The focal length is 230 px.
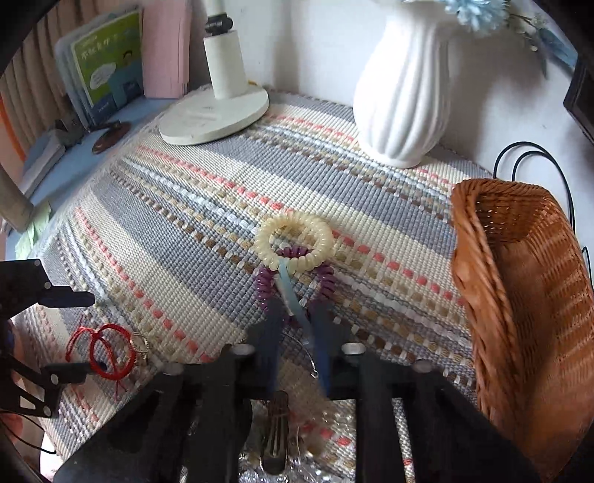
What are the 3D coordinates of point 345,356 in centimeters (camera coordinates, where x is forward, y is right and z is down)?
(7.6, 1.8, 4.0)

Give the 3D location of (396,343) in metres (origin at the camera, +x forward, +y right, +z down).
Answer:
(0.130, 0.066, 0.064)

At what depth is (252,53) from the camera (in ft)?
0.859

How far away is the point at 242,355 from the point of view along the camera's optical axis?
0.075 meters

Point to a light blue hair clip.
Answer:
(293, 297)

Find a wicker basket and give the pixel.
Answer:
[527, 282]

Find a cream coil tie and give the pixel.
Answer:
(293, 242)

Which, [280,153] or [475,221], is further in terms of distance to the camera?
[280,153]

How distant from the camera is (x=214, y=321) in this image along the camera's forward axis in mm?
140

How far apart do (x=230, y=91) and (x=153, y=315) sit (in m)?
0.292

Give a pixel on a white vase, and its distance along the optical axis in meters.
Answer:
(405,97), 0.135 meters

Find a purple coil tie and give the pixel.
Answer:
[327, 279]

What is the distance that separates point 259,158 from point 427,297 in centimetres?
19.5

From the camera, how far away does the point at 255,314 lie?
5.64 inches

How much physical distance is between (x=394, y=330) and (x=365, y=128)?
17.5cm

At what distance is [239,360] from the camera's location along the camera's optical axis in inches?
2.86

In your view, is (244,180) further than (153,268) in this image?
Yes

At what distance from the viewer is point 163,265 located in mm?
161

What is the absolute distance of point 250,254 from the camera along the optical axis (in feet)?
0.539

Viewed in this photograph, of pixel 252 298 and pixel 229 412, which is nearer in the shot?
pixel 229 412

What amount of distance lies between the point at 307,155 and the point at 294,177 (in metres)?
0.034

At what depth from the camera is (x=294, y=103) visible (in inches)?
10.63
